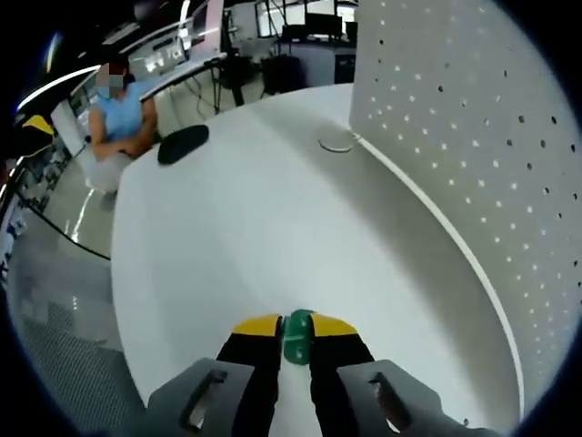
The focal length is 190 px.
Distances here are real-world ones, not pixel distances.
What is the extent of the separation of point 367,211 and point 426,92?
0.462ft

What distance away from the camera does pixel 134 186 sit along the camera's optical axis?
0.796 ft

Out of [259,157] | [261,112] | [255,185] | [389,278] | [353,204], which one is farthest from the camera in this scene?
[261,112]

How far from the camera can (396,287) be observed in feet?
0.480

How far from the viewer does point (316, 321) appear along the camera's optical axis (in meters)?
0.093

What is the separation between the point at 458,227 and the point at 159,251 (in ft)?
1.089

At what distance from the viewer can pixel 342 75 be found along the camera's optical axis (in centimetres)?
159.0

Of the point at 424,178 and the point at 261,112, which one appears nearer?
the point at 424,178

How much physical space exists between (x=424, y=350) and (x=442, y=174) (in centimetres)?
17.0

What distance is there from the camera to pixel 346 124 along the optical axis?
278 millimetres

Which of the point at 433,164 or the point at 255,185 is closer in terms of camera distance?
the point at 433,164

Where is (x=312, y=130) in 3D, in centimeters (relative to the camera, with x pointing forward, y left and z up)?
(27.0, -2.7, 14.5)

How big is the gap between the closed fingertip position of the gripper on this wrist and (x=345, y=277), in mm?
43

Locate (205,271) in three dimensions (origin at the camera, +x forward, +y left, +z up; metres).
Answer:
(0.164, 0.083, -0.043)

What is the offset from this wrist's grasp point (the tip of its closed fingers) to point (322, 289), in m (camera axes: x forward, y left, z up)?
(0.023, -0.012, 0.003)

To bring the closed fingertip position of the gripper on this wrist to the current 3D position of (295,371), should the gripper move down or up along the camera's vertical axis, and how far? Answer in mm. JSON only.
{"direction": "down", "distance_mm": 57}

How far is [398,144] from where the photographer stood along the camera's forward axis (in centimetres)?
18.8

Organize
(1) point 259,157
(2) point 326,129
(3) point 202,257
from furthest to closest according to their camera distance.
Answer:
(2) point 326,129 > (1) point 259,157 > (3) point 202,257

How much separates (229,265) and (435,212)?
0.227 m

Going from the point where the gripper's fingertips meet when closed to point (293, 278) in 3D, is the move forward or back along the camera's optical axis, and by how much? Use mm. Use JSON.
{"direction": "forward", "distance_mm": 30}

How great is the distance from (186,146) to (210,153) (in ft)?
0.163

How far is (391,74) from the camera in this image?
137mm

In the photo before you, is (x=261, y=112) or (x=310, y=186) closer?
(x=310, y=186)

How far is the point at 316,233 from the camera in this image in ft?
0.587

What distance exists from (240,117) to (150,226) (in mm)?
249

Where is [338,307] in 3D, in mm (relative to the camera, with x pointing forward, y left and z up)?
(143, -36, -66)

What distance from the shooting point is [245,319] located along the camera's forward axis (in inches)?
5.55
